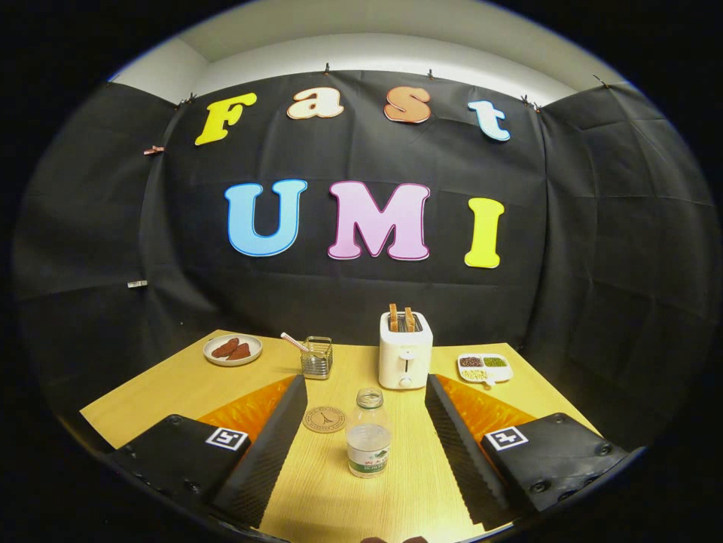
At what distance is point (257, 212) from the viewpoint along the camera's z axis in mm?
819

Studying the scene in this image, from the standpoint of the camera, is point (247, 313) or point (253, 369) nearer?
point (253, 369)

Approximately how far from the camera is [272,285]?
84.2 centimetres

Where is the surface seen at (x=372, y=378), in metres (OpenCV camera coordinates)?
(0.027, 0.321, 0.594)

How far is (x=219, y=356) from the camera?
0.630 m

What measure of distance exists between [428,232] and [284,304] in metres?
0.584

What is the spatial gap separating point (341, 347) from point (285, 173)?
29.26 inches

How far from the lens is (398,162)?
0.805m

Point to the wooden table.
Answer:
(147, 396)

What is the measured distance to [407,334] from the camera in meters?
0.528

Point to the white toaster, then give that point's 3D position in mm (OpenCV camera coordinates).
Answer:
[404,351], at (94, 201, 507)

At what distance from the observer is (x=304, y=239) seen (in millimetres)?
825

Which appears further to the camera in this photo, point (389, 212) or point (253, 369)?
point (389, 212)

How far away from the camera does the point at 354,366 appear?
0.660m

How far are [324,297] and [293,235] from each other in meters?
0.268

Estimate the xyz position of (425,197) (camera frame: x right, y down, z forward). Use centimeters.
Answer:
(22.1, -30.1, 81.3)

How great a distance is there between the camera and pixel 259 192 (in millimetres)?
812

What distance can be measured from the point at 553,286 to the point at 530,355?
370 millimetres

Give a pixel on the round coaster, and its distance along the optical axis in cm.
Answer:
(324, 419), 40.0 cm

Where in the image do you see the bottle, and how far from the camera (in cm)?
(368, 434), 22.8 cm
